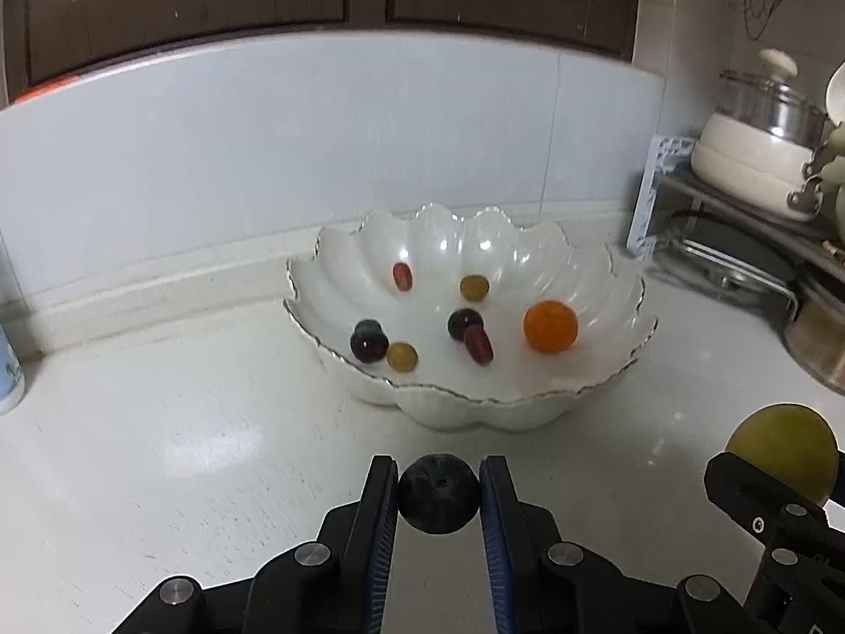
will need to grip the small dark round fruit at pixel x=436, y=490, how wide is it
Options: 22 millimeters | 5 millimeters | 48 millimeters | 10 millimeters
22 millimeters
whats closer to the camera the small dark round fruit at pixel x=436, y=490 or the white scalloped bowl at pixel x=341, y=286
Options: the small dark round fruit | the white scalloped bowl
the small dark round fruit
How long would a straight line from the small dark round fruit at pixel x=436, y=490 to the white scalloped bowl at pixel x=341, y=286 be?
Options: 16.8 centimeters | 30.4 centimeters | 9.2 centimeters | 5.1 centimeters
30.4 centimeters
